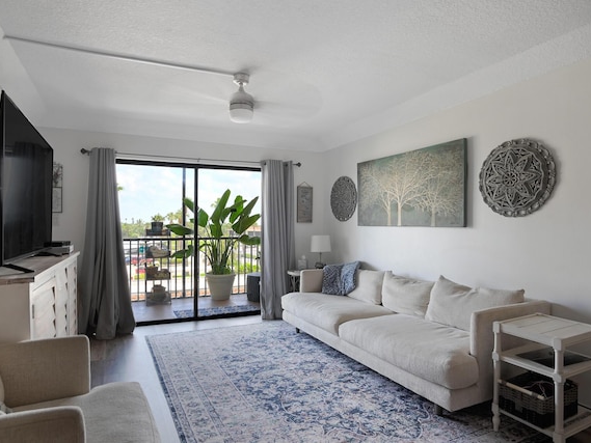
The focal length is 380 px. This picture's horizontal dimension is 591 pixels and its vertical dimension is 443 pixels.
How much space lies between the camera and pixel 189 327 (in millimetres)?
4637

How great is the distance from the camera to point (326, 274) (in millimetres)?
4613

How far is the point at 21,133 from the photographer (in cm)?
233

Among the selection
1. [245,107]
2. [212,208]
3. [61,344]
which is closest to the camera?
[61,344]

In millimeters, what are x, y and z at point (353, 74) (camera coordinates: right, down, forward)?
(479, -1218, 3162)

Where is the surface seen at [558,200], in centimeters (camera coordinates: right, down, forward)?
(184, -15, 271)

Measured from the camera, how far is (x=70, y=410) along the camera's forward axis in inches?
48.8

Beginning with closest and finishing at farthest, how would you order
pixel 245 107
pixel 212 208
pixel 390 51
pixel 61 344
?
pixel 61 344
pixel 390 51
pixel 245 107
pixel 212 208

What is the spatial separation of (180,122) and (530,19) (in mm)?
3671

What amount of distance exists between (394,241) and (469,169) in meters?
1.19

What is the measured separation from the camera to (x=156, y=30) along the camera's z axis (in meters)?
2.40

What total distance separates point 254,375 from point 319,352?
800mm

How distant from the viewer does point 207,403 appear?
2696mm

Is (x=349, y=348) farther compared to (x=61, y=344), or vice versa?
(x=349, y=348)

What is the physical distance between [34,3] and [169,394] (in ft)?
8.71

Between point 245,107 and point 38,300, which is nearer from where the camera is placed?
point 38,300

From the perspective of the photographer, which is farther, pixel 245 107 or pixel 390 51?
pixel 245 107

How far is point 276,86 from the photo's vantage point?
3.42m

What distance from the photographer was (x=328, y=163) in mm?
5580

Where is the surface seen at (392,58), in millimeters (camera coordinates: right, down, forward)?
(718, -1215, 2857)

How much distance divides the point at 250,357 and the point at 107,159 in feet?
9.08

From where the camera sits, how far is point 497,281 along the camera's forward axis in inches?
124

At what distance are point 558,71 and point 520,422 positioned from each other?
2.35 meters
